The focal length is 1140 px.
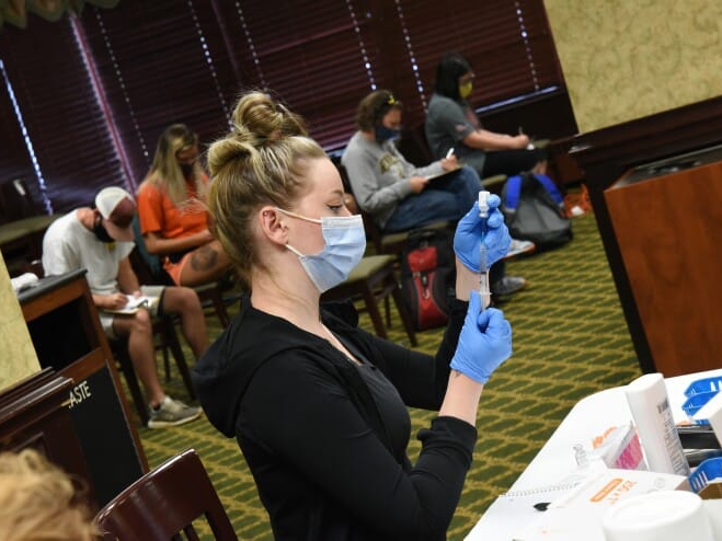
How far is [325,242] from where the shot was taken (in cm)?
207

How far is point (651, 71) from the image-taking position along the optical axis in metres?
3.97

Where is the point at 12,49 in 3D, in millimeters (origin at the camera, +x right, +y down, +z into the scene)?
(-2786, -1765, 9074)

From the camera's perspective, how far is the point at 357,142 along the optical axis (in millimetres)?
6395

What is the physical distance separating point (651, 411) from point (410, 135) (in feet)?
26.3

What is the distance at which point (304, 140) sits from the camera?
2.08 meters

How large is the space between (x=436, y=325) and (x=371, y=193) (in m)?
0.83

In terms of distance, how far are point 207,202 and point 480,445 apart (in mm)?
2348

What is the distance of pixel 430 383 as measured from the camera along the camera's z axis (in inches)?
89.0

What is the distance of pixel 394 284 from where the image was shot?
622cm

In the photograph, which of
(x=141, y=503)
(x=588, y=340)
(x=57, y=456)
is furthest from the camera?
(x=588, y=340)

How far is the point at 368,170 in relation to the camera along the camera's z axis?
250 inches

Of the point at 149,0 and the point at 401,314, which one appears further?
the point at 149,0

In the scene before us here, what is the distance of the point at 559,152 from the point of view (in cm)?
925

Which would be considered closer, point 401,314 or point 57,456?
point 57,456

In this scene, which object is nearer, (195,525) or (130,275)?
(195,525)

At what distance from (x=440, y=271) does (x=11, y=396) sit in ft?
10.8

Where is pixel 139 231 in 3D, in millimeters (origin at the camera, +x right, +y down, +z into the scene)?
(-1391, -245, 7147)

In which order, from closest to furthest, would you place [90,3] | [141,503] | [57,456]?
[141,503]
[57,456]
[90,3]

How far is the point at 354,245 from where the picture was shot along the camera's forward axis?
7.05 feet

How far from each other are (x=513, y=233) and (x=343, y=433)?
5.79m

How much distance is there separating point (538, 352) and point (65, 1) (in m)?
5.79

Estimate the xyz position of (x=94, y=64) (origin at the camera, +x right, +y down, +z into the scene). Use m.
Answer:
(-2.29, -1.78, 9.79)
